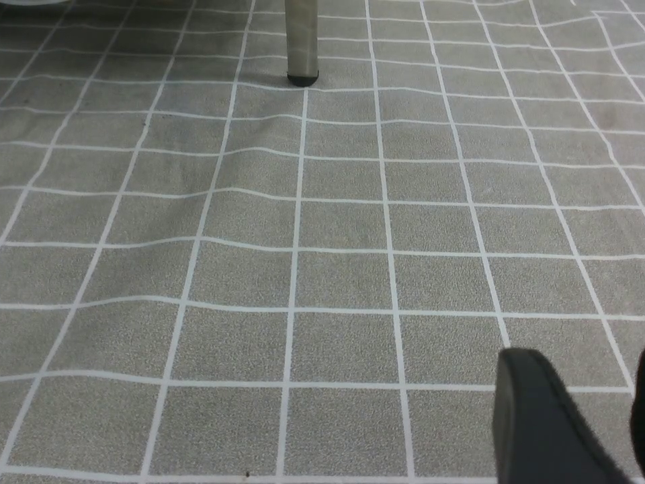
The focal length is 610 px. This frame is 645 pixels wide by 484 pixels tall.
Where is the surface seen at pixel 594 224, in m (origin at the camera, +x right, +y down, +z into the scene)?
(0.146, -0.009, 0.323)

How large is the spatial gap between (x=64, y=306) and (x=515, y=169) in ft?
0.830

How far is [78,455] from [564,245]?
0.794ft

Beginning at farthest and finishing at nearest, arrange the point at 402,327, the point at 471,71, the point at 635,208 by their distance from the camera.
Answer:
the point at 471,71
the point at 635,208
the point at 402,327

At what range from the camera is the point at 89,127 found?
0.374m

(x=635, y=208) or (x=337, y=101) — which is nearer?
(x=635, y=208)

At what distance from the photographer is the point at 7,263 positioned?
291 millimetres

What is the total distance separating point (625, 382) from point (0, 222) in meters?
0.300

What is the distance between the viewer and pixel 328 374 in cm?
25.0

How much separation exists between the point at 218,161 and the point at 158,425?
16.8 cm

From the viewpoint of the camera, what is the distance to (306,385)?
0.245 metres

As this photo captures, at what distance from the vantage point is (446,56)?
0.461 meters

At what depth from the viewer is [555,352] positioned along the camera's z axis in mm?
261

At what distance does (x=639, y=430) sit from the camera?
0.369ft

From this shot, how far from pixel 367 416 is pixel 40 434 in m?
0.121

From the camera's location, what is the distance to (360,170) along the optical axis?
1.155 ft

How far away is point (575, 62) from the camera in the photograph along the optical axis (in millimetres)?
461

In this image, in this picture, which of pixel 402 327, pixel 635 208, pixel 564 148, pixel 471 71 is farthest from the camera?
pixel 471 71

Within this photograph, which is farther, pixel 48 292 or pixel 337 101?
pixel 337 101

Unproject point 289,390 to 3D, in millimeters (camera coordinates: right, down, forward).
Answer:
(-13, 60, 243)

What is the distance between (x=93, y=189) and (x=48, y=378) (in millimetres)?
120

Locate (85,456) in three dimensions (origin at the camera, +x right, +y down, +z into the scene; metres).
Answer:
(-0.085, 0.077, 0.221)

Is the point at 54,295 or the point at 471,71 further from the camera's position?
the point at 471,71
